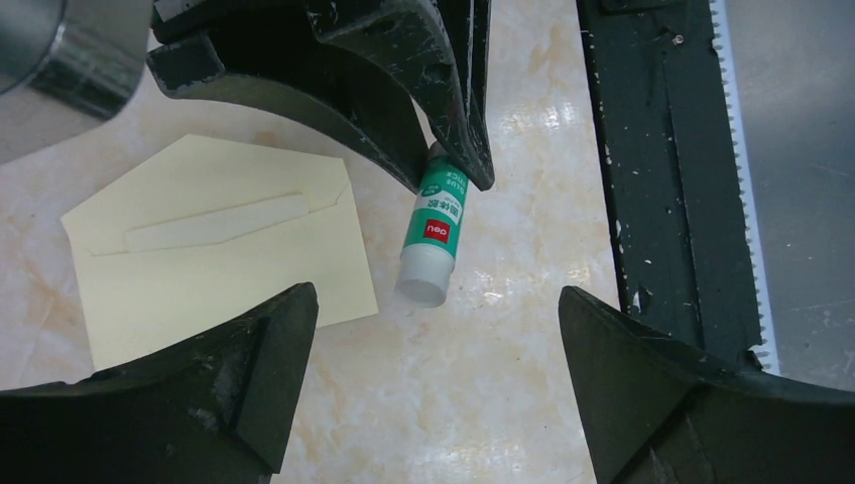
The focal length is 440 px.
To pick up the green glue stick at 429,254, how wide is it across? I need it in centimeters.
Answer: 1.8cm
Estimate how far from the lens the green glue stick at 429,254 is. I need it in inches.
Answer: 5.7in
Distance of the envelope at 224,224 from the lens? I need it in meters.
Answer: 0.344m
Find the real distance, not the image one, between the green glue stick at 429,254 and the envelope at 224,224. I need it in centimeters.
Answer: 26.0cm
